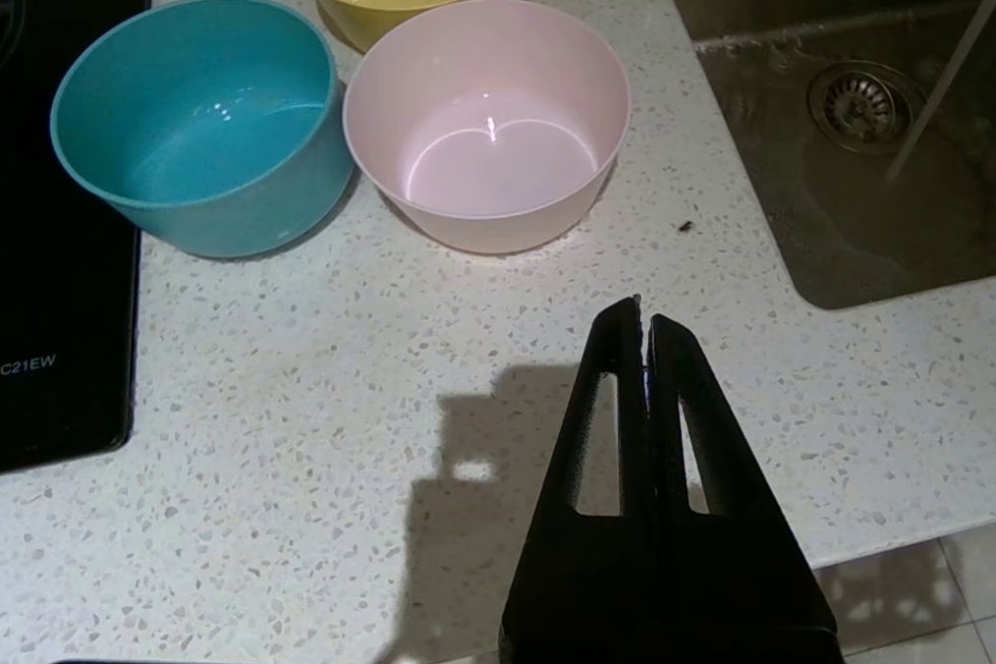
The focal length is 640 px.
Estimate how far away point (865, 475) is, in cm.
24.7
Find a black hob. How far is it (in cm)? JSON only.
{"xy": [34, 335], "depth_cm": 26.1}
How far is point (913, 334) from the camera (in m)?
0.271
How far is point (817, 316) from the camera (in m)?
0.274
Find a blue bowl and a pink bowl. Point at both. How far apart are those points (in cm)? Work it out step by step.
Blue bowl: pixel (203, 118), depth ~ 30.7 cm
Pink bowl: pixel (487, 118), depth ~ 31.5 cm
Difference across the image ~ 13.7 cm
Depth difference = 31.5 - 30.7 = 0.8 cm
Total distance = sqrt(difference across the image**2 + depth difference**2) = sqrt(13.7**2 + 0.8**2) = 13.7 cm
